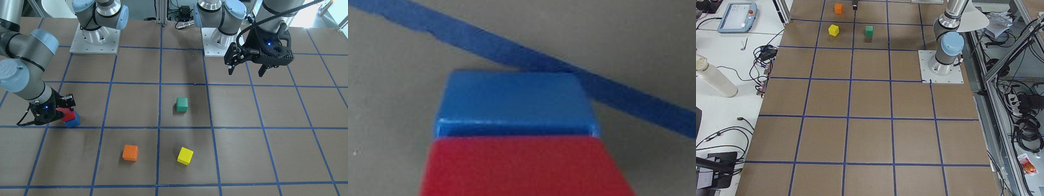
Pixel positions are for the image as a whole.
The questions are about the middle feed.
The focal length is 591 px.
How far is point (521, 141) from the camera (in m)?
0.164
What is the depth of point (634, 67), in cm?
21.8
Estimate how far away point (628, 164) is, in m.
0.229
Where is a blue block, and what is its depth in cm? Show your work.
Pixel: (513, 107)
Opposite edges: (438, 104), (588, 101)
Apparent size = √((588 − 438)² + (104 − 101)²) = 150 px
True size ≈ 4.8 cm
Distance = focal length × true size ÷ apparent size = 591 × 4.8 ÷ 150 = 18.9 cm
